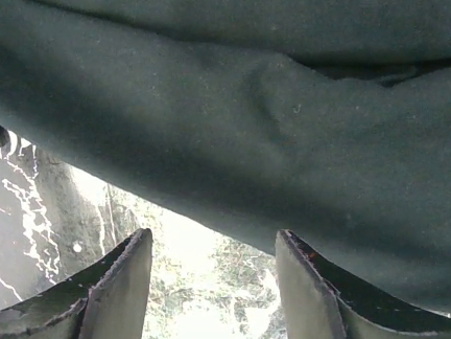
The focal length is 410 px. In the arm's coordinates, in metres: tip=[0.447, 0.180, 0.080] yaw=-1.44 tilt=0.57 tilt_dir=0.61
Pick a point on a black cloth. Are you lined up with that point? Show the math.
Black cloth: pixel (334, 86)
Going straight down, the gripper lands at: (250, 178)
Error right in the picture: about 0.037 m
Error up in the picture: about 0.048 m
Picture right, in the arm's axes = (cos(yaw), sin(yaw)) = (cos(-1.44), sin(-1.44)) = (0.130, -0.991)
Picture up, in the arm's axes = (-sin(yaw), cos(yaw)) = (0.991, 0.130)
Move = error right * picture right + error up * picture up = 0.037 * (0.130, -0.991) + 0.048 * (0.991, 0.130) = (0.052, -0.030) m
Goal = tip + move = (0.447, 0.180) + (0.052, -0.030) = (0.499, 0.150) m
Length of the move = sqrt(0.052^2 + (-0.030)^2) = 0.060 m
Lined up (within 0.02 m)? 0.060 >= 0.02, so no
